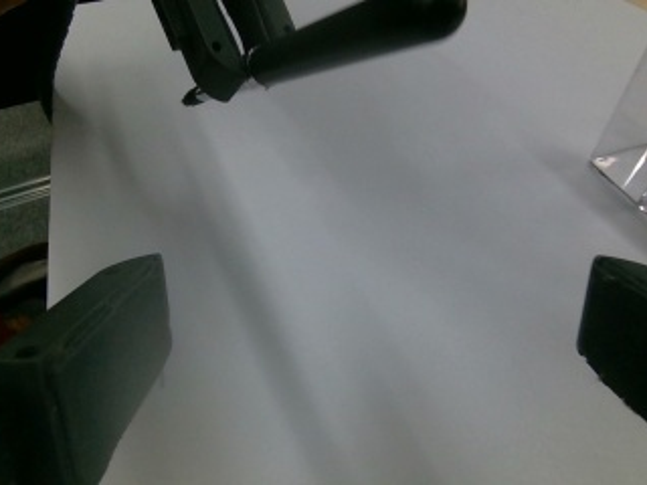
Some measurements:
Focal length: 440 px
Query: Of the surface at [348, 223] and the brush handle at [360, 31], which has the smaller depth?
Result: the brush handle at [360, 31]
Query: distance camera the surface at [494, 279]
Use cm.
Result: 21.1 cm
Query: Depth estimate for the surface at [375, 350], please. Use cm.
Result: 19.1 cm
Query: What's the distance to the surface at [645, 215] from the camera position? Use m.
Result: 0.230 m
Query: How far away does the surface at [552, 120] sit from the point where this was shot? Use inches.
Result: 11.4 in
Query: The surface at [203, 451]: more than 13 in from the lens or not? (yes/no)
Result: no
